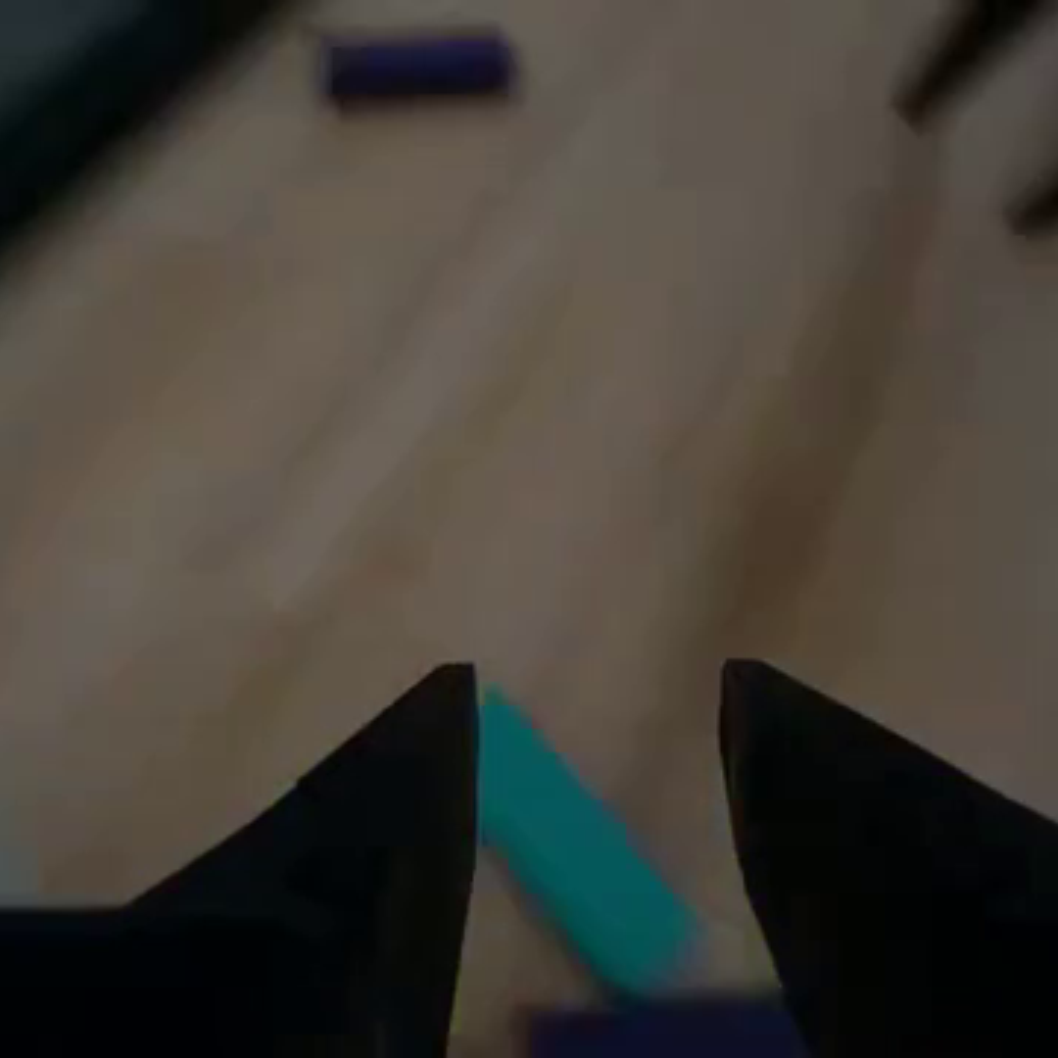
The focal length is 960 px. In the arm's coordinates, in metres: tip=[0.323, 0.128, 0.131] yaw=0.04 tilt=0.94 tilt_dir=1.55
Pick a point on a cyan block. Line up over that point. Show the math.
Cyan block: pixel (568, 853)
Going straight down, the gripper lands at: (517, 938)
Offset right in the image ≈ 0.011 m
Offset up in the image ≈ 0.015 m
Image right, in the arm's axes = (cos(yaw), sin(yaw)) = (cos(0.04), sin(0.04)) = (0.999, 0.040)
Image up, in the arm's axes = (-sin(yaw), cos(yaw)) = (-0.040, 0.999)
Move = offset right × image right + offset up × image up = 0.011 × (0.999, 0.040) + 0.015 × (-0.040, 0.999) = (0.010, 0.015) m
Goal = tip + move = (0.323, 0.128) + (0.010, 0.015) = (0.333, 0.143) m
Length of the move = √(0.010² + 0.015²) = 0.018 m
Lined up already (within 0.02 m)? 0.018 < 0.02, so yes
